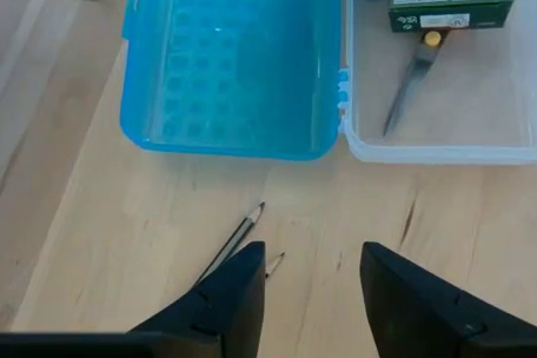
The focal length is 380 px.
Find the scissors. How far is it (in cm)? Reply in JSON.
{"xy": [432, 40], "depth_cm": 26.8}
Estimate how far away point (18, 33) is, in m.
0.307
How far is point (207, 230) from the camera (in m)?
0.257
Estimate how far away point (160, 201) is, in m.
0.264
